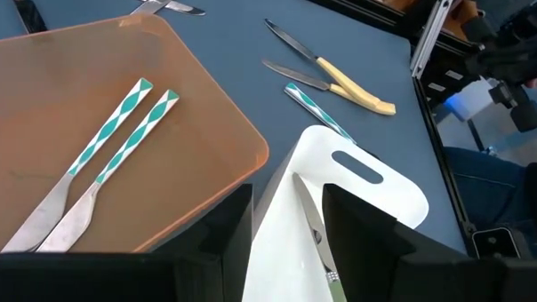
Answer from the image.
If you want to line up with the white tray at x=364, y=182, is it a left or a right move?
Right

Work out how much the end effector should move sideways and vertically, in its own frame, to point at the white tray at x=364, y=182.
Right by 9.3 centimeters, down by 7.8 centimeters

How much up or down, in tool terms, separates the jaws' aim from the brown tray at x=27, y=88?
Up by 1.8 centimeters

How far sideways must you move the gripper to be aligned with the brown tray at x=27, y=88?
Left by 20.8 centimeters

